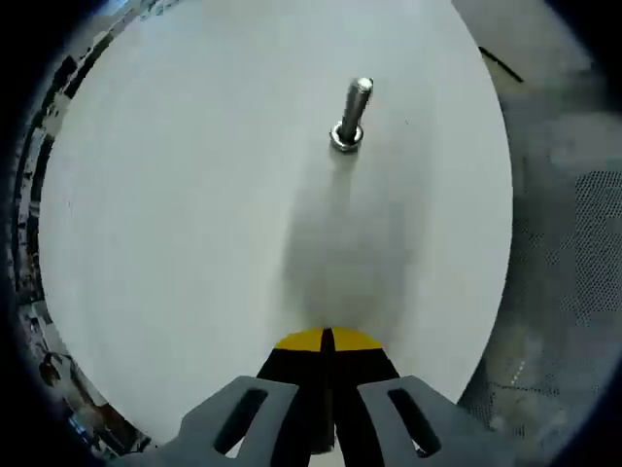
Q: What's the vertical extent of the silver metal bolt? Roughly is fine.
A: 6 cm.
